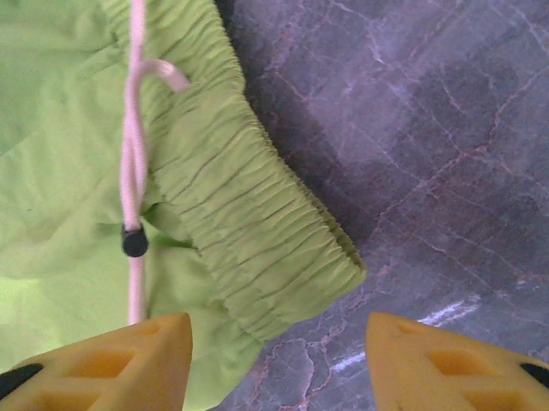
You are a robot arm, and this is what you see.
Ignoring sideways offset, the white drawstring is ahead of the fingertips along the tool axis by 46 mm.
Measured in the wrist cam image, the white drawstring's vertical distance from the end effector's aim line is 31 mm up.
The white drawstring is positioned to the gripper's left.
